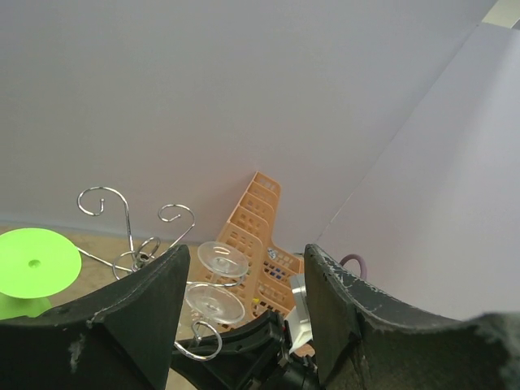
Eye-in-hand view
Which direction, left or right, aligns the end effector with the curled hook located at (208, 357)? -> left
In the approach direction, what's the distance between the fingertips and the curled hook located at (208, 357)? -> 0.6 inches
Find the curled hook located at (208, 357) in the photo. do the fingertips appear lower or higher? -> higher
